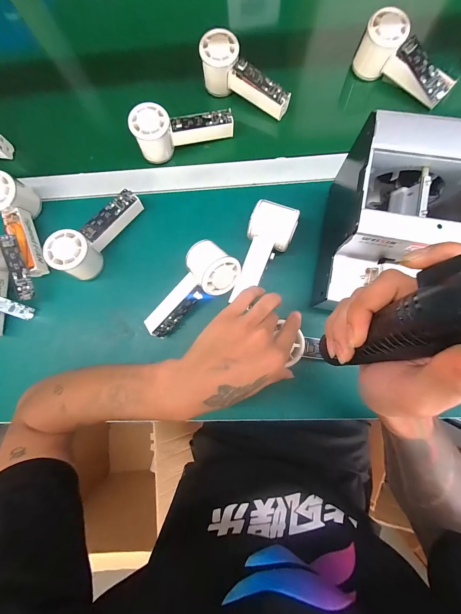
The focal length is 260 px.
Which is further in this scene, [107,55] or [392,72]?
[107,55]

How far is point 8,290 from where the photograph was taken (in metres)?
0.397

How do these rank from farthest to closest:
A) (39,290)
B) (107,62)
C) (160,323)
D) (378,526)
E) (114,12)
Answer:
(107,62) → (114,12) → (378,526) → (39,290) → (160,323)

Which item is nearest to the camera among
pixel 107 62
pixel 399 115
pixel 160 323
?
pixel 399 115

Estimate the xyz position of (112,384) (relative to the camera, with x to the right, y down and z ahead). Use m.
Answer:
(-0.116, 0.076, 0.255)

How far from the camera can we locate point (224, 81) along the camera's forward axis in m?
0.406

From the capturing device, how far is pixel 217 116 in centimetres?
39.4

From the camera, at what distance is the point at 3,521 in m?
0.211

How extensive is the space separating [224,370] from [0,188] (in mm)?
415

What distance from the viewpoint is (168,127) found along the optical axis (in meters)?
0.380

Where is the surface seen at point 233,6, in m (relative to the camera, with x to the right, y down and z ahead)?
(0.008, -0.685, 0.590)

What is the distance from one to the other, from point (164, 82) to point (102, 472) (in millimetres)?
1427

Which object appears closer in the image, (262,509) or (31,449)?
(31,449)

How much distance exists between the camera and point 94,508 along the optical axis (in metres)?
0.853

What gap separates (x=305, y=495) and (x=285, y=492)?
29 millimetres

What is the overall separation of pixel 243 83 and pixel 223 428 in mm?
585

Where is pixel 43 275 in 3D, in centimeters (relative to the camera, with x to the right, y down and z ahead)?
(-28.6, -4.8, 39.6)

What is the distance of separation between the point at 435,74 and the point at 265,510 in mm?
672

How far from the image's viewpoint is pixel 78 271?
36.7 cm

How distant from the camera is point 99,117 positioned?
0.827 metres

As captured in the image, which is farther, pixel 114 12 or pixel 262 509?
pixel 114 12

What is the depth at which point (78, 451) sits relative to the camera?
0.964m

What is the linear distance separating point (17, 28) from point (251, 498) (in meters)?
1.102
